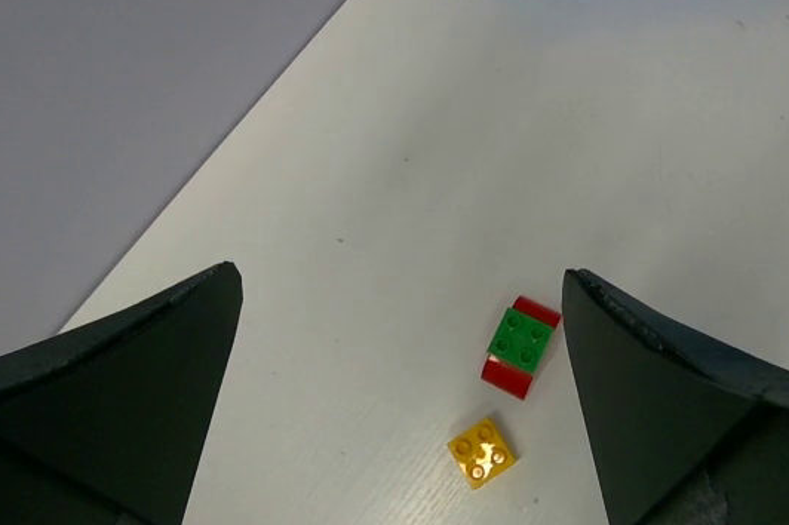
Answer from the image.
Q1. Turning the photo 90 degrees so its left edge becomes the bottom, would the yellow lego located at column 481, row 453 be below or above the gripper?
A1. above

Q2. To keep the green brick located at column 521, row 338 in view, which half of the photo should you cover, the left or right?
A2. left

